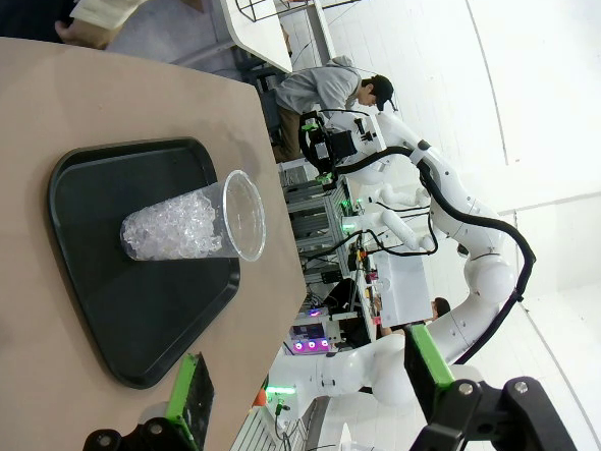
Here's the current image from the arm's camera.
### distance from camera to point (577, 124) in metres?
About 3.24 m

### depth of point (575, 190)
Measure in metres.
About 3.47 m

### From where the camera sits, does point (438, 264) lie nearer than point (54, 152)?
No

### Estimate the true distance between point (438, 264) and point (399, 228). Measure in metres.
About 1.76 m

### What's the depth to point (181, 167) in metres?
About 0.53 m

